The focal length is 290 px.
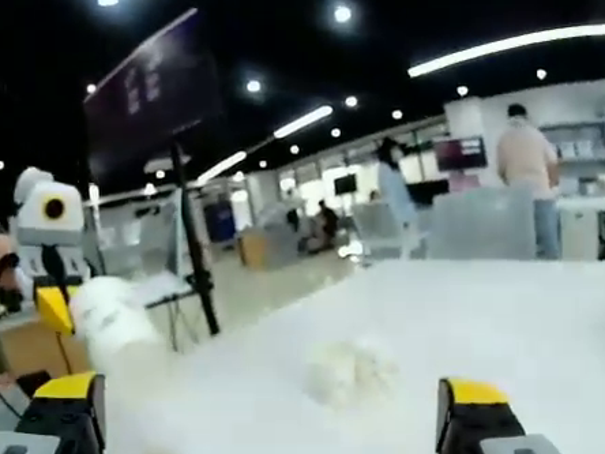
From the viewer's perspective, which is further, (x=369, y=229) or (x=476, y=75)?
(x=476, y=75)

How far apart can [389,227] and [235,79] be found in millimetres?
2786

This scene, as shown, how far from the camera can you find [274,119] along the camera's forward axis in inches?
191.79

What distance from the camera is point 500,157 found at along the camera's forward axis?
1.88 m

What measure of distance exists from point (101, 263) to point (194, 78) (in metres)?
6.58

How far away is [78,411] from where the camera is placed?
0.06m

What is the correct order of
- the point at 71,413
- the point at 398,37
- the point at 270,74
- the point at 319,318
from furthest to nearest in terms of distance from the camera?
the point at 270,74
the point at 398,37
the point at 319,318
the point at 71,413

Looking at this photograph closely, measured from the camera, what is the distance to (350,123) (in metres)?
5.53

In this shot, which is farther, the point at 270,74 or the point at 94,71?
the point at 270,74

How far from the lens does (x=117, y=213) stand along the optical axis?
575.0 cm

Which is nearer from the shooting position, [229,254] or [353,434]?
[353,434]

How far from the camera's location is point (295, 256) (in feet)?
18.62

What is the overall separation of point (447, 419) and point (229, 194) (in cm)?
622.0

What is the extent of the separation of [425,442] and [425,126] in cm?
606.6

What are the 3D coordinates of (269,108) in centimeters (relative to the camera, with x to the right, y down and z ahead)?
(-50.0, -194.9, 444.8)

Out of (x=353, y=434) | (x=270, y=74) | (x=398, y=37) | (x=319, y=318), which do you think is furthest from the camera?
(x=270, y=74)

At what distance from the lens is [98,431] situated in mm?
58

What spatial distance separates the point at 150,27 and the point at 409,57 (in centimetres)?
308.7

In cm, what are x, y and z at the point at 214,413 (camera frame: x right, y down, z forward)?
(-13.2, 29.3, 37.1)

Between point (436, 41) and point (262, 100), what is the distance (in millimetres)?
2687

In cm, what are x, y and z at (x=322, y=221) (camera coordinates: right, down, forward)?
(41.0, -11.4, 598.2)

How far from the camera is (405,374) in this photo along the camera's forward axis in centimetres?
40.9

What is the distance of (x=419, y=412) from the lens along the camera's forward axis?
309 mm
